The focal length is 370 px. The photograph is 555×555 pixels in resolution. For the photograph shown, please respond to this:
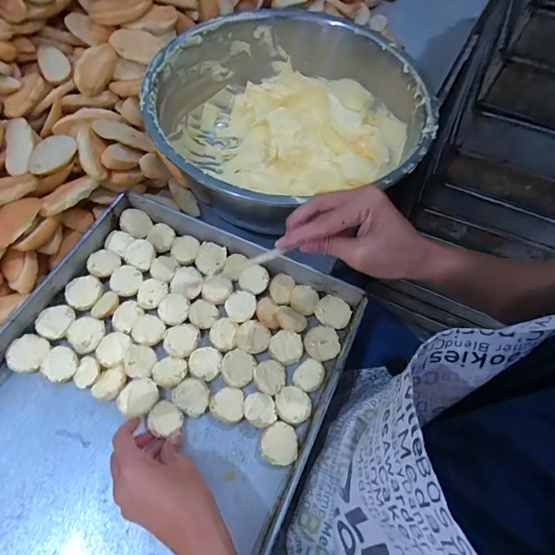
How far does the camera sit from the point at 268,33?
23.53 inches

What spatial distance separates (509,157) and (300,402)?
410 mm

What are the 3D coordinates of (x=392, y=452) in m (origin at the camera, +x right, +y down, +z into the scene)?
(0.056, 0.086, 0.183)

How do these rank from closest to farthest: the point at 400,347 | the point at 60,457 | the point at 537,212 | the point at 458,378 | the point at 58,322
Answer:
the point at 458,378, the point at 60,457, the point at 58,322, the point at 400,347, the point at 537,212

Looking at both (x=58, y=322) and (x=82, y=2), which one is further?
(x=82, y=2)

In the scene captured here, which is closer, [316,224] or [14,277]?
[316,224]

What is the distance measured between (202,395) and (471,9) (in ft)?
5.80

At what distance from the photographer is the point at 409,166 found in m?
0.44

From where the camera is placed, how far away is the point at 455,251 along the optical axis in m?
0.33

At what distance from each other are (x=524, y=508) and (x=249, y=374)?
1.025ft

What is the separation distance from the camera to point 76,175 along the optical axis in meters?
0.50

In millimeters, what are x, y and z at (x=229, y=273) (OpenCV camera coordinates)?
(-66, -5, 493)

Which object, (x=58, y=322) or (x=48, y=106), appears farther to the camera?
(x=48, y=106)

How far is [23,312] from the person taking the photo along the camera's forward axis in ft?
1.37

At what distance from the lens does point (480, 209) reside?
1.935 feet

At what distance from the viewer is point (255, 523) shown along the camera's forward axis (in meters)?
0.38

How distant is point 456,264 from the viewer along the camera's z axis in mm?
320

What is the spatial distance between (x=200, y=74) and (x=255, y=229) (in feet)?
0.93

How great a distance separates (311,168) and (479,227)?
11.58 inches

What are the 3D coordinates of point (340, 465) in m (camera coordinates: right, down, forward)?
(0.060, 0.180, 0.353)

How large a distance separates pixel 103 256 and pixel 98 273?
27 mm

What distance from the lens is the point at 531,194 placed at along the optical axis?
53.1cm

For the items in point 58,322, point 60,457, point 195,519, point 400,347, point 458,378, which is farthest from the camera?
point 400,347
